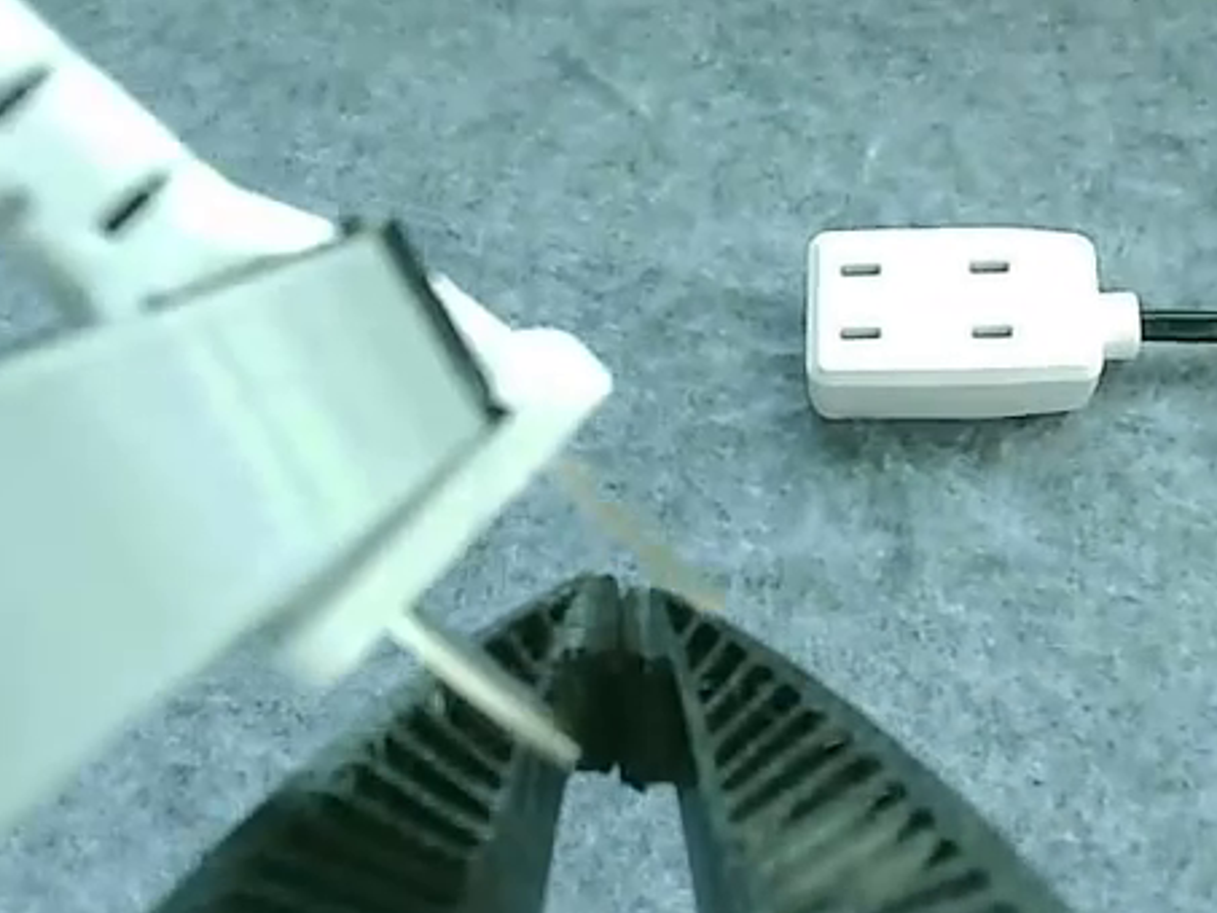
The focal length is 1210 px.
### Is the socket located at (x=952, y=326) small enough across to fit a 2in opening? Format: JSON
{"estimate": true}

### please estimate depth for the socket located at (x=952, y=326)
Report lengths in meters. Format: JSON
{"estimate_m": 0.204}

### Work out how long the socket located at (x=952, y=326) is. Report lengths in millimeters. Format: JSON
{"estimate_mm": 57}

